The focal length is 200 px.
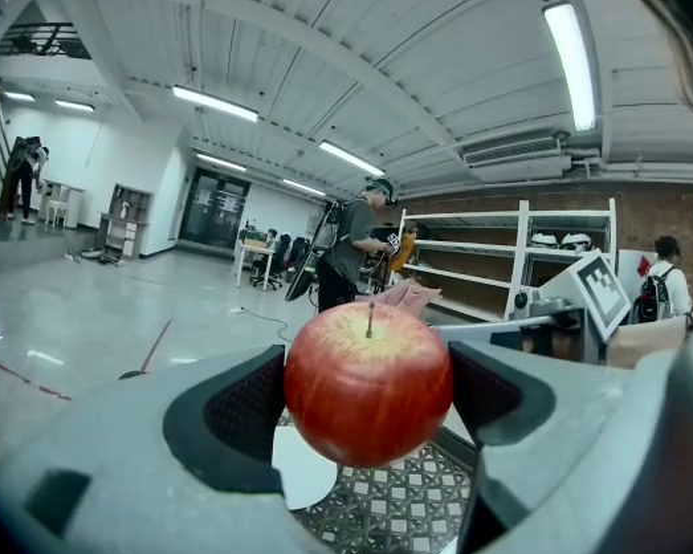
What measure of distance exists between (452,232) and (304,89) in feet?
10.899

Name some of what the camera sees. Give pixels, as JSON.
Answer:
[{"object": "red apple", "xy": [369, 382]}, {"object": "plate", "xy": [294, 472]}]

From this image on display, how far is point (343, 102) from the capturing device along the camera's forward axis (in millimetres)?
2078

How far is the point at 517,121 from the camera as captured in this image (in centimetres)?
144.3

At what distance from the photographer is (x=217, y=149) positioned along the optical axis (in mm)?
4114

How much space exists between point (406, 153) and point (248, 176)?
4.388 metres

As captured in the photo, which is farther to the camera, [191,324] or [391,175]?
[391,175]

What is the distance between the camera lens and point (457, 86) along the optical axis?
1344mm

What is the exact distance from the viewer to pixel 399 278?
3.648m

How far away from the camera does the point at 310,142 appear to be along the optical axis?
3.324 meters

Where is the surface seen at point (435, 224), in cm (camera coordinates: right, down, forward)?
(163.7, -94.9, 336.7)

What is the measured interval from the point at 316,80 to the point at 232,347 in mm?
3075

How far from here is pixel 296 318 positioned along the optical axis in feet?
9.311

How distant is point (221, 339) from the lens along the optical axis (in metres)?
1.755

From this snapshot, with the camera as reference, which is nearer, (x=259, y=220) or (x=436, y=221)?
(x=436, y=221)

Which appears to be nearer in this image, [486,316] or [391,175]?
[486,316]

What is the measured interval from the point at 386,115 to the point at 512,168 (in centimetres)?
198.1

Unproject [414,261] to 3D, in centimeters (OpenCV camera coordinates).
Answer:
(123.6, -26.5, 351.6)
